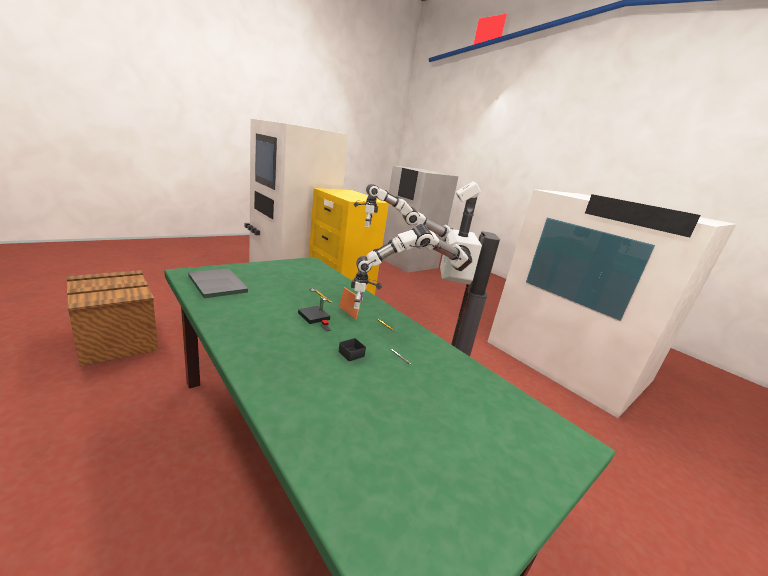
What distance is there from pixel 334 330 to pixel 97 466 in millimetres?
1383

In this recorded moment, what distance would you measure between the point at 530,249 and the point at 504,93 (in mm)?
3481

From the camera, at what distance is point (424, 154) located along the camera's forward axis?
6736mm

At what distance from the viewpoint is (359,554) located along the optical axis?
81.7cm

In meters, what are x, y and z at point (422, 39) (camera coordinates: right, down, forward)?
(0.705, -4.547, 6.414)

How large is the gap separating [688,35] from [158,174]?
6.53 meters

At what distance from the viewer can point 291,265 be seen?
2495 millimetres

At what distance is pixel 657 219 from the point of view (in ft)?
7.92

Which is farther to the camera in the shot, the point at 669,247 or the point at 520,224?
the point at 520,224

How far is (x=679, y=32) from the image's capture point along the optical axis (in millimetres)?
3781

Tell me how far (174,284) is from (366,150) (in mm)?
5541

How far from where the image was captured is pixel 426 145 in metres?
6.67

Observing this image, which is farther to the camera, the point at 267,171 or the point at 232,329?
the point at 267,171

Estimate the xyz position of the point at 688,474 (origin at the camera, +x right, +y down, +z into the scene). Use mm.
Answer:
(2029, 1242, 2335)

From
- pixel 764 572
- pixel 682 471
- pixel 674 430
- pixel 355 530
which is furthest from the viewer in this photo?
pixel 674 430

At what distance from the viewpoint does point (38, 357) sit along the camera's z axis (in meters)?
2.42

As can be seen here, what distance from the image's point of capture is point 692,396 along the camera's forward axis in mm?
3253

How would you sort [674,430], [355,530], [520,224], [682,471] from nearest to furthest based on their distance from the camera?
[355,530] < [682,471] < [674,430] < [520,224]

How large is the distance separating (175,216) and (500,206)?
4973mm

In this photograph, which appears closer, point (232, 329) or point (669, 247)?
point (232, 329)

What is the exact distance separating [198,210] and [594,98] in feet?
18.66

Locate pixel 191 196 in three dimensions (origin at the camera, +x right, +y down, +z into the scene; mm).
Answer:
(-2840, -1350, 5171)

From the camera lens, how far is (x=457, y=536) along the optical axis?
0.89 meters
